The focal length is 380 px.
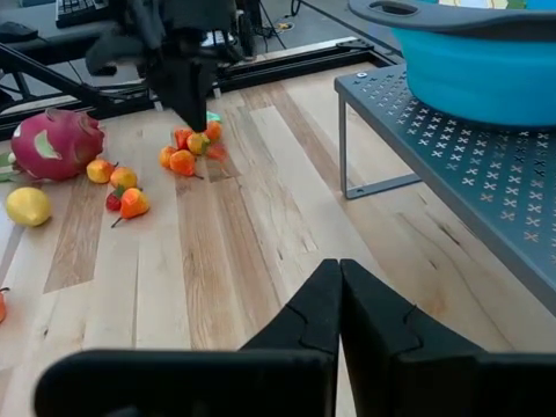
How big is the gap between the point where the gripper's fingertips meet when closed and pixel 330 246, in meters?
0.264

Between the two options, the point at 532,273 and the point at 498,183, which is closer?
the point at 532,273

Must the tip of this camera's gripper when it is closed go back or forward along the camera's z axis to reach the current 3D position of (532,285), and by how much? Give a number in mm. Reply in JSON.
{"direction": "forward", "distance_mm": 46}

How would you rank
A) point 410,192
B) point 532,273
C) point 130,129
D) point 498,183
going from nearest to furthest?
point 532,273 < point 498,183 < point 410,192 < point 130,129

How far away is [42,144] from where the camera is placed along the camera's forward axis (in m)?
0.485

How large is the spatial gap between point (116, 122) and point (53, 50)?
1.521 feet

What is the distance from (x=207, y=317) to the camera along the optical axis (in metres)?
0.324

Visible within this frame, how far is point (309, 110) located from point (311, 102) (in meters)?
0.031

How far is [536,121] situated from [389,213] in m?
0.189

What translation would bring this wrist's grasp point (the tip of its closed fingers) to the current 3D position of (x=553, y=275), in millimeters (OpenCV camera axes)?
(96, 9, 39)

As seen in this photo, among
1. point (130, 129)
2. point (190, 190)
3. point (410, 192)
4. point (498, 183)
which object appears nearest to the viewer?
point (498, 183)

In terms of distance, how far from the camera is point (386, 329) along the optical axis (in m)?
0.063

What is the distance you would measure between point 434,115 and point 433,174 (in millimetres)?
74

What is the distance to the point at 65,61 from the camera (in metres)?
0.994

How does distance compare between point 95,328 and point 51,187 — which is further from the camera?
point 51,187

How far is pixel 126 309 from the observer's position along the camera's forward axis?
34.3 centimetres

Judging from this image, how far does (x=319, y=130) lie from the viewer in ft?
1.818

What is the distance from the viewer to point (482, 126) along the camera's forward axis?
0.238 m

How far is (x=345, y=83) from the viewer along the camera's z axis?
0.328 m

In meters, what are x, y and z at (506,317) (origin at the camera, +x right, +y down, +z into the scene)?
(0.179, 0.086, 0.279)

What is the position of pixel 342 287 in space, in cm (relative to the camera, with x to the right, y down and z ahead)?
(1.5, 1.8, 8.3)

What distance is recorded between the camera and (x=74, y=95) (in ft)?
2.175

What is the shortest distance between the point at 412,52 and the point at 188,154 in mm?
336

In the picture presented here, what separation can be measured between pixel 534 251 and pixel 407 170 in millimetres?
300

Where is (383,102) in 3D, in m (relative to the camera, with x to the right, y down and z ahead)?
(0.084, -0.084, 0.292)

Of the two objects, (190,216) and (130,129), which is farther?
(130,129)

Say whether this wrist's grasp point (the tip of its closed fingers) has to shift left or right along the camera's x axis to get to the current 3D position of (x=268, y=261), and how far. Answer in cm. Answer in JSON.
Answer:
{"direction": "left", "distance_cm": 2.7}
